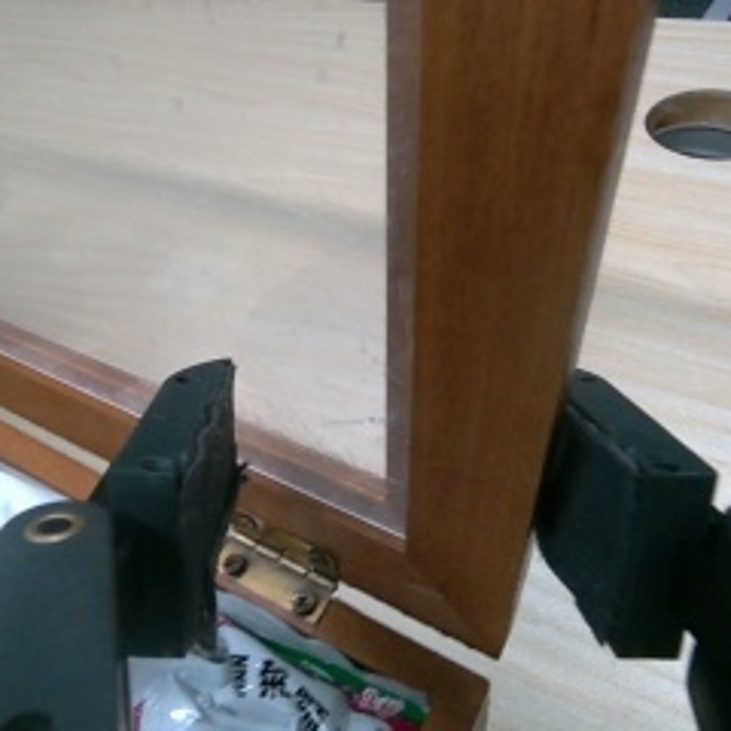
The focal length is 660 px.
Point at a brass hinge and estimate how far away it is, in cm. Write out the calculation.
Pixel: (272, 561)
Edges: (262, 597), (292, 537)
Span in pixels = √((292 - 262)² + (597 - 537)²) = 67 px
True span ≈ 1.3 cm
Depth = focal length × true span / span in pixels = 660 × 1.3 / 67 = 12.8 cm
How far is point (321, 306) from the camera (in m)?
0.079
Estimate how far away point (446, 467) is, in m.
0.079
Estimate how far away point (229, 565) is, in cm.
12.6
